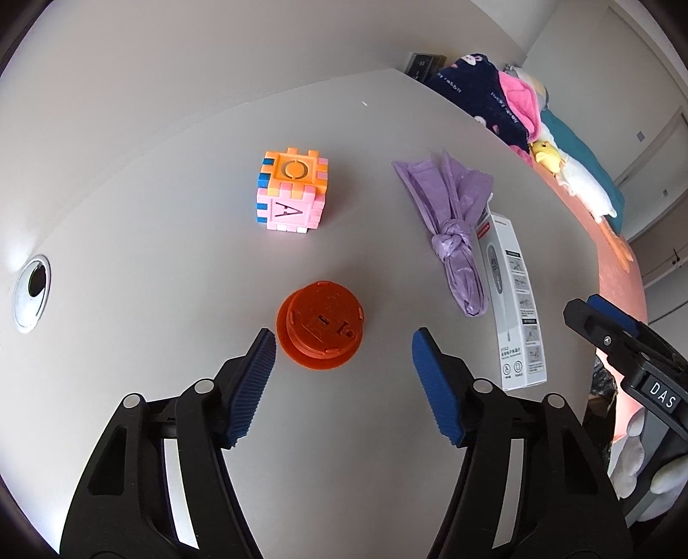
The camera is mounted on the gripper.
What's the depth of the point at (x=306, y=235) in this frame? (in millimeters)
Answer:
171
depth from camera for the point at (x=207, y=309)
(in millimeters)
Answer:
135
what is distance of the point at (x=352, y=453) to the camera
(in millimeters)
Answer:
120
Nearer to camera: the point at (x=542, y=159), or the point at (x=345, y=110)?
Answer:
point at (x=345, y=110)
